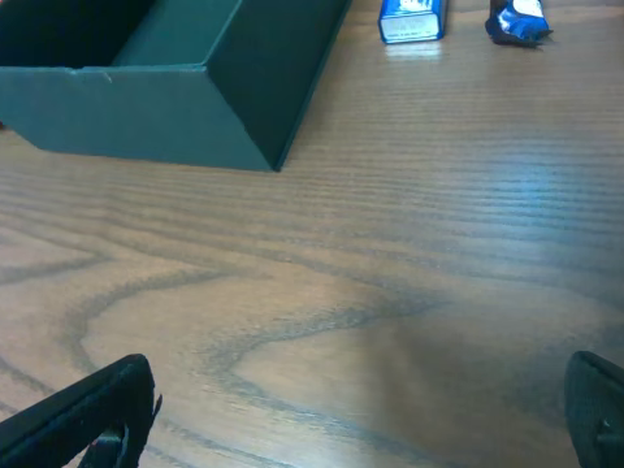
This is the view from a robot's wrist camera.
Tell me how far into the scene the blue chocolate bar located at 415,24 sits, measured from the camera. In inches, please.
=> 10.3
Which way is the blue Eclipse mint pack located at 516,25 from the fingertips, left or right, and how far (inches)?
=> right: 3.6
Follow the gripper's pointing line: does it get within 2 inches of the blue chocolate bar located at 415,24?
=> no
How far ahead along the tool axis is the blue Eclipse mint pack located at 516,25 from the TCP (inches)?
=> 7.5
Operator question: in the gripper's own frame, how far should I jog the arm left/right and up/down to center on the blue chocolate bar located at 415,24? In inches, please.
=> right: 1.5, then up: 3.2
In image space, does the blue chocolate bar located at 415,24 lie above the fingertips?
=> yes
